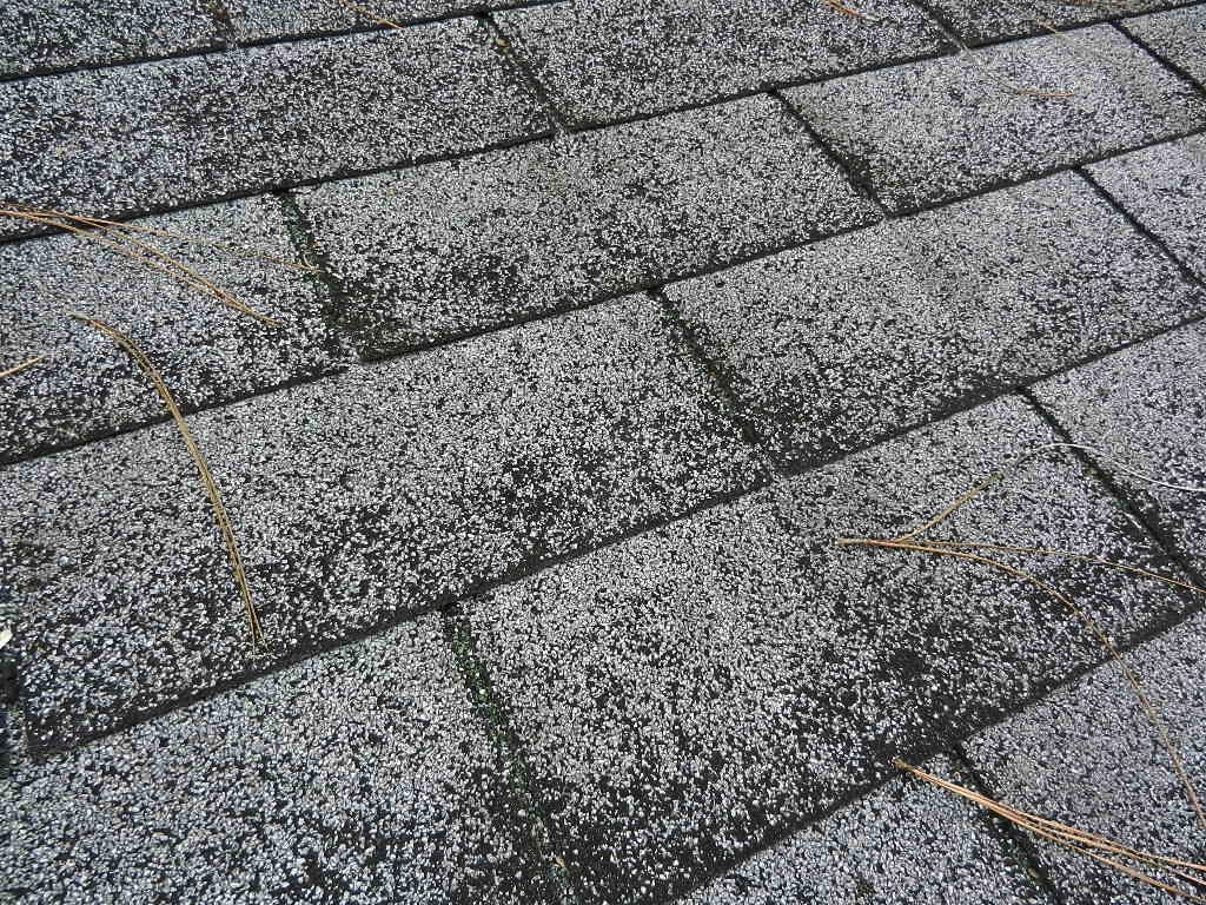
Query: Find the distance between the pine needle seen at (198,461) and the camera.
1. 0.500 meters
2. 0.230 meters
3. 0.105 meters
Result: 1
